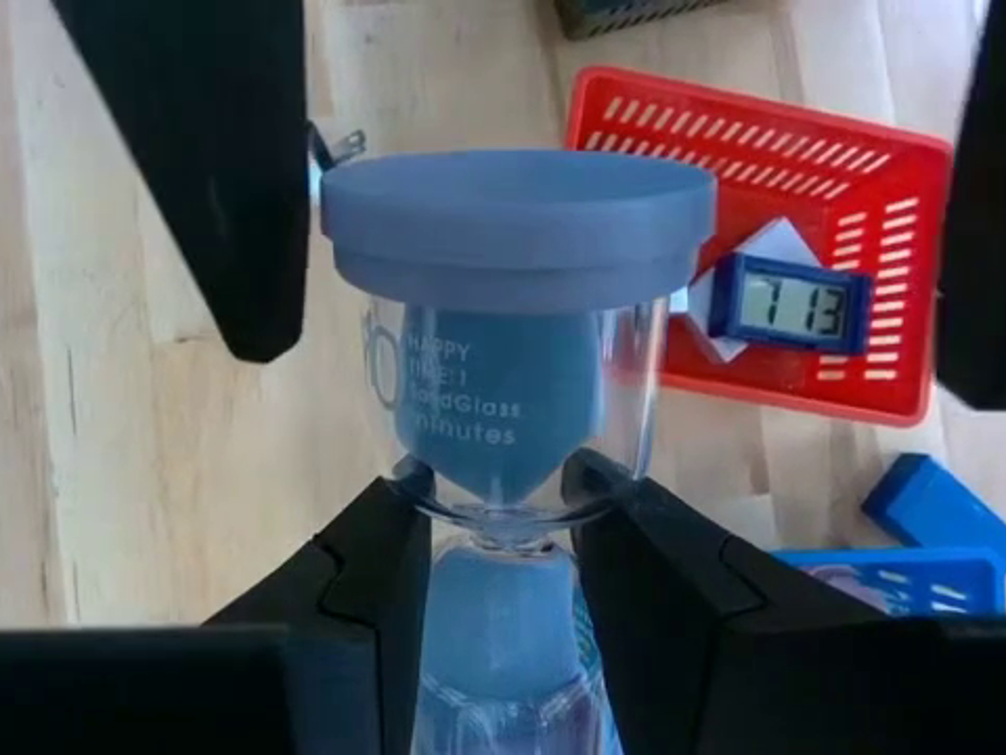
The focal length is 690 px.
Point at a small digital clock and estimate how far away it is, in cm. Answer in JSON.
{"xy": [786, 298], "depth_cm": 28.0}
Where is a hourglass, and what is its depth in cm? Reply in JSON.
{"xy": [514, 399], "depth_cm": 7.2}
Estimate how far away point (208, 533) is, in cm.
28.8
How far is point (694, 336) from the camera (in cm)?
29.5
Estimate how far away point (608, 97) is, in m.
0.261
